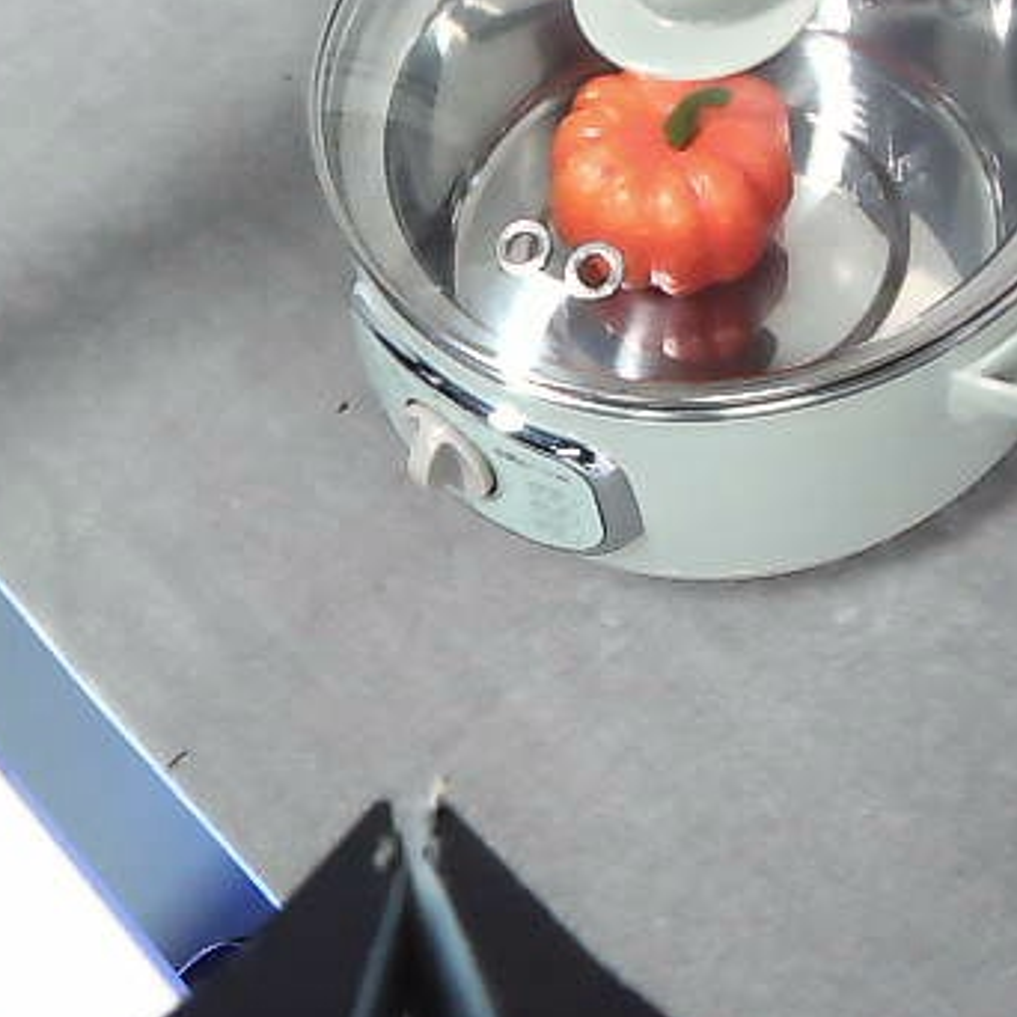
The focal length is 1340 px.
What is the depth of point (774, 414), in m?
0.365
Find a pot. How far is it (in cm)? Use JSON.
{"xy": [774, 423], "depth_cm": 36.9}
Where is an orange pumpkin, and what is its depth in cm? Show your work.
Pixel: (673, 170)
Edges: (551, 180), (792, 186)
Span in pixels = sqrt((792 - 551)^2 + (186 - 180)^2) = 241 px
Actual span ≈ 7.9 cm
Distance = focal length * actual span / span in pixels = 1340 * 7.9 / 241 = 43.9 cm
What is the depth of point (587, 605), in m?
0.497
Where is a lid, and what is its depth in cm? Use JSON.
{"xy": [953, 66], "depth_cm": 45.7}
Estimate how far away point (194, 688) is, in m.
0.519
